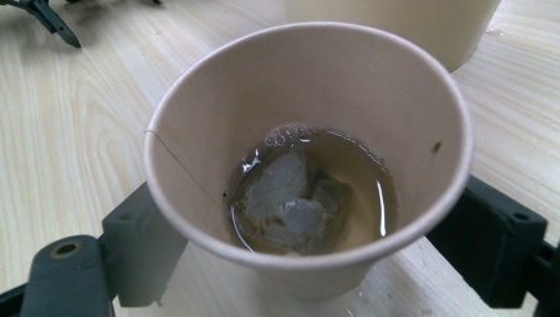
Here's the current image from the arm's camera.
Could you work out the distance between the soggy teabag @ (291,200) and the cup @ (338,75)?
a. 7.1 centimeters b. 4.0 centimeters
b
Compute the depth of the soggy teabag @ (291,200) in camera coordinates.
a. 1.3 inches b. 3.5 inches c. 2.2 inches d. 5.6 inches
b
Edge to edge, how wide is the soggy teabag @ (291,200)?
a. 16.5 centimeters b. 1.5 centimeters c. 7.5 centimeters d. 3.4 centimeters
d
